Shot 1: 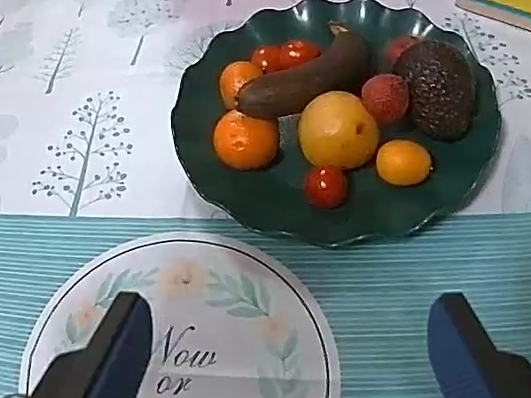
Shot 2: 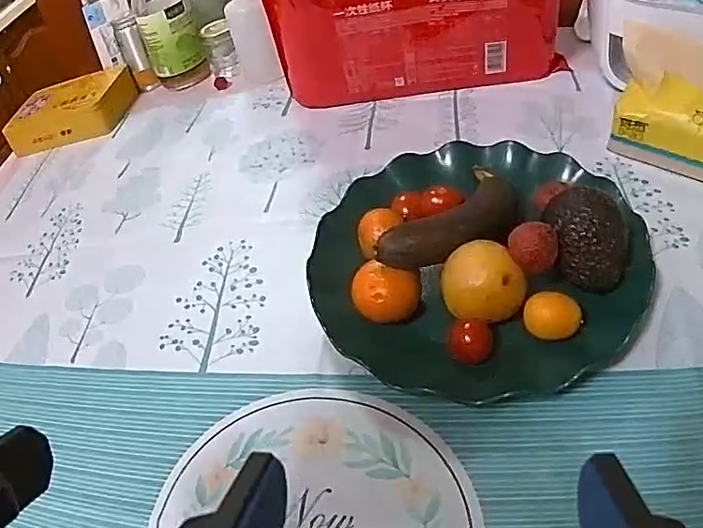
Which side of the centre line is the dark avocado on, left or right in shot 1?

Right

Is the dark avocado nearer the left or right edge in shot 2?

Right

